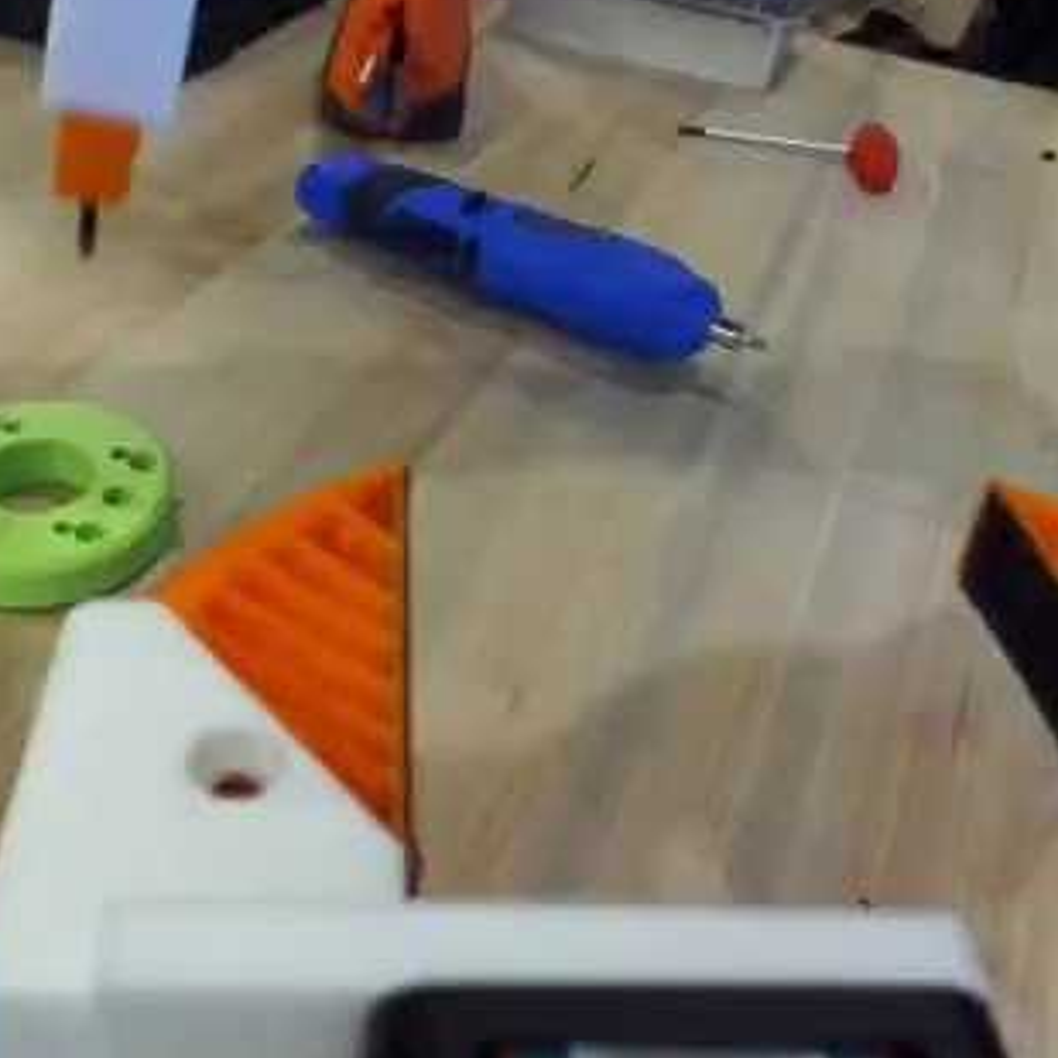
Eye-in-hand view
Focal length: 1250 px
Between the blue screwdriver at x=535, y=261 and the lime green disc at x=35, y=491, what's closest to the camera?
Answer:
The lime green disc
